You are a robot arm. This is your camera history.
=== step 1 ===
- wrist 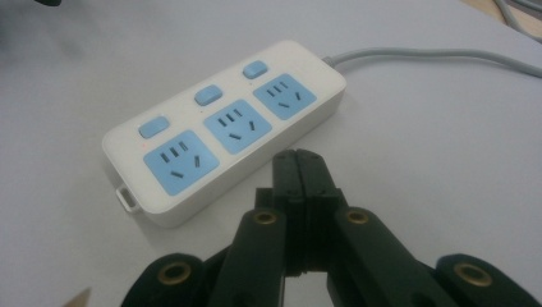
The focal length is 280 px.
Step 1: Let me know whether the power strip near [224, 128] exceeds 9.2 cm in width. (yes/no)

no

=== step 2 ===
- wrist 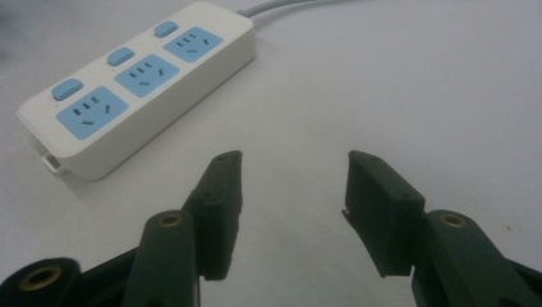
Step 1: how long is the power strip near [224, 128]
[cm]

17.4

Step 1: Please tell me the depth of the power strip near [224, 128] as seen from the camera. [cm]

17.8

